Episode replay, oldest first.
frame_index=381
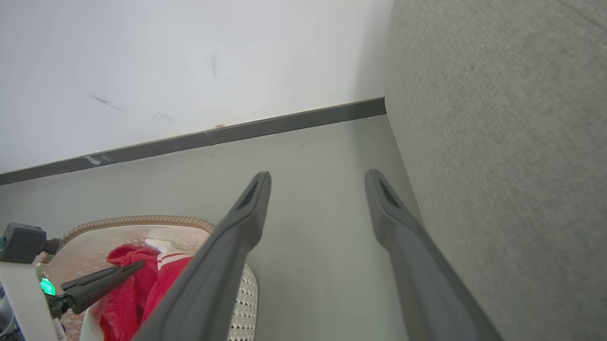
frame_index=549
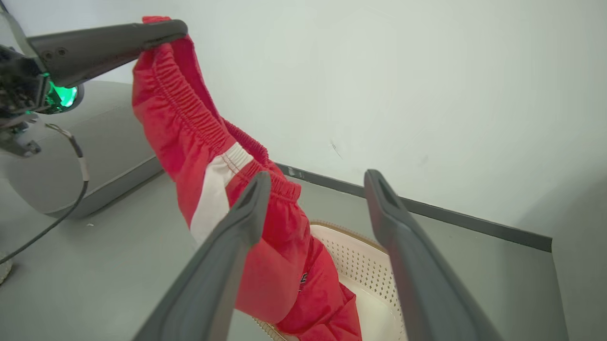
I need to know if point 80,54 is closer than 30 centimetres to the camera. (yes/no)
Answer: Yes.
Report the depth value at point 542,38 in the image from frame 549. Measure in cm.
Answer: ~35.3 centimetres.
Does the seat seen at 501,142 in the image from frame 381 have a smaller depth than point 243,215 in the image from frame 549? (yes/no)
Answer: No.
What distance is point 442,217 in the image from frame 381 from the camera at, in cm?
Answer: ~19.1 centimetres.
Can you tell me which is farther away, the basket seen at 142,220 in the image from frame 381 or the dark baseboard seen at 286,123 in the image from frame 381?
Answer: The dark baseboard.
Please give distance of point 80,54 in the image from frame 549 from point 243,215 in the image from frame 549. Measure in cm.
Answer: ~13.5 centimetres.
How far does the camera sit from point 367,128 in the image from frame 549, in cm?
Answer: ~60.7 centimetres.
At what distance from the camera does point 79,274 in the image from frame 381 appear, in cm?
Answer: ~33.7 centimetres.
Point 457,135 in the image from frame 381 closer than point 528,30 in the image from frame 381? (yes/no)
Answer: No.
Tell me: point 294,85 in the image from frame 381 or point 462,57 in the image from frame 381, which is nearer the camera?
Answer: Point 462,57 in the image from frame 381.
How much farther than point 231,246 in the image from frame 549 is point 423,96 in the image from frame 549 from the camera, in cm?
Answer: ~42.6 centimetres.
